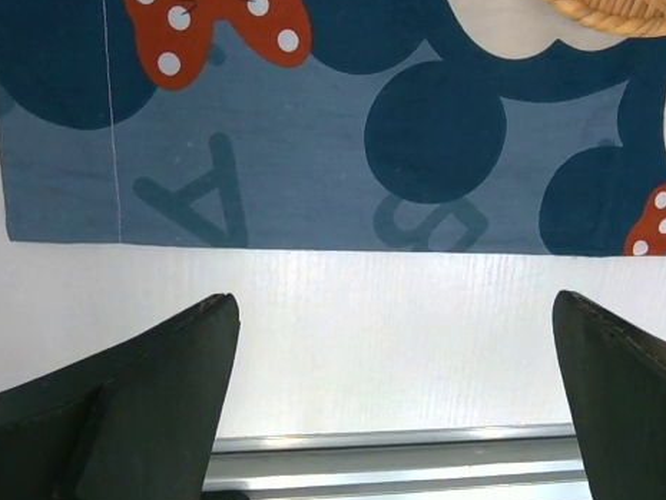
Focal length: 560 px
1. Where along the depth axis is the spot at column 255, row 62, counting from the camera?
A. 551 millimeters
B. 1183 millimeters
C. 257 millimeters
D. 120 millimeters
C
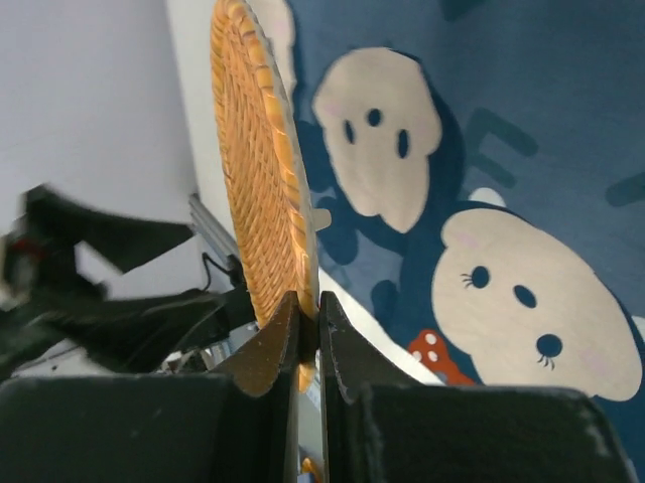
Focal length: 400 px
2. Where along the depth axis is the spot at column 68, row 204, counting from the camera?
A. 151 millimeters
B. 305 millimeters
B
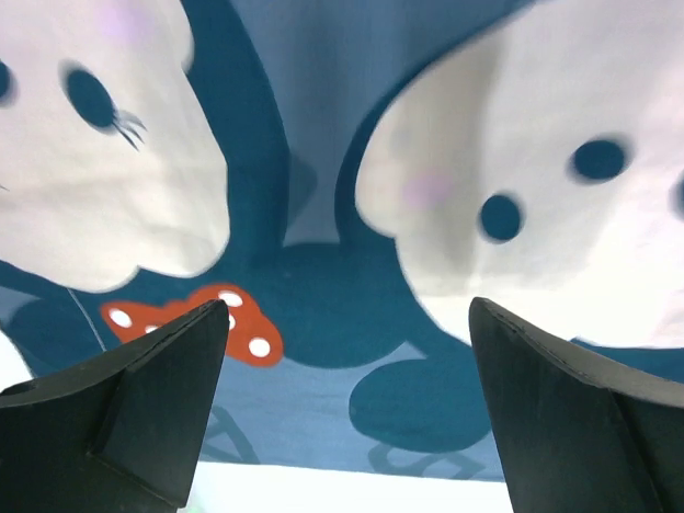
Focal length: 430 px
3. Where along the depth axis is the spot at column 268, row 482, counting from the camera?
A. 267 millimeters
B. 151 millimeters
A
